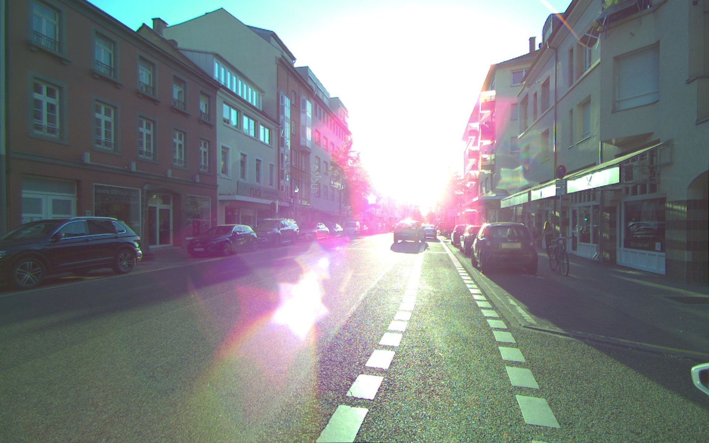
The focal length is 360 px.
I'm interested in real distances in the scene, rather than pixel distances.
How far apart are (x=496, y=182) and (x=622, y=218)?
23.3 meters

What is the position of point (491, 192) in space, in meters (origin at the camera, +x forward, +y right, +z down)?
(34.21, 12.61, -2.87)

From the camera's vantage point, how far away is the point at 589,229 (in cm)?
1513

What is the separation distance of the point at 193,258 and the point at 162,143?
8.36m

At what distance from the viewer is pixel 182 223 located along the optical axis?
67.3 ft

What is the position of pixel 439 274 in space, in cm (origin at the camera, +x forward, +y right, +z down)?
(1048, 239, 140)

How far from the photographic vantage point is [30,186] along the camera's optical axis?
42.5ft

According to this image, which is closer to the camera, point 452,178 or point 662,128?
point 662,128

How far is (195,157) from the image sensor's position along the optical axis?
2175cm

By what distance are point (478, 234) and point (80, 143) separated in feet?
51.2

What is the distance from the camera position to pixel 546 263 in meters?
12.4

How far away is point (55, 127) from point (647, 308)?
1877cm

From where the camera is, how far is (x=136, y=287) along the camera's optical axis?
307 inches

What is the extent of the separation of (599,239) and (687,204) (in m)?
4.43

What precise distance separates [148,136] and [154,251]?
5.77 metres

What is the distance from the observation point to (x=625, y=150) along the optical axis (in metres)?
12.1

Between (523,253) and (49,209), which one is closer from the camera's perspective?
(523,253)

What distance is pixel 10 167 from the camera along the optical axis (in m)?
12.1

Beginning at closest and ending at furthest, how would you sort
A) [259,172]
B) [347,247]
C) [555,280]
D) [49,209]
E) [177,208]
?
[555,280], [49,209], [347,247], [177,208], [259,172]

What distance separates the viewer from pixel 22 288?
311 inches

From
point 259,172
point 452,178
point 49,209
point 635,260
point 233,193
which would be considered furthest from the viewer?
point 452,178

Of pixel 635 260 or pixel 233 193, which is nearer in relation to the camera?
pixel 635 260

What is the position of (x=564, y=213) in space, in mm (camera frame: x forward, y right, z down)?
(17681, 10086, -493)
